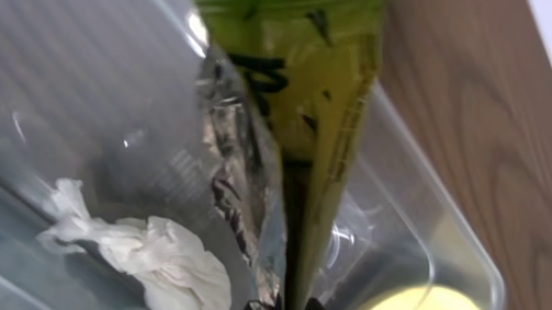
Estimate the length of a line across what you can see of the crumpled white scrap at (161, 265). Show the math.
Real size ≈ 10.1 cm
Edge pixels: (50, 198), (230, 307)
Apparent size = √((230 − 50)² + (307 − 198)²) = 210 px
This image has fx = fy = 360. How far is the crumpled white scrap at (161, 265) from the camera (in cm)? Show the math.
Depth = focal length × real size ÷ apparent size = 360 × 10.1 ÷ 210 = 17.3 cm
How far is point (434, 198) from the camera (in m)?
0.275
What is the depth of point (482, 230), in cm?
30.2
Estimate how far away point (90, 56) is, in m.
0.171
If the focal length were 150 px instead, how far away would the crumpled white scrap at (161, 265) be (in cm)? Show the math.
Depth = focal length × real size ÷ apparent size = 150 × 10.1 ÷ 210 = 7.2 cm
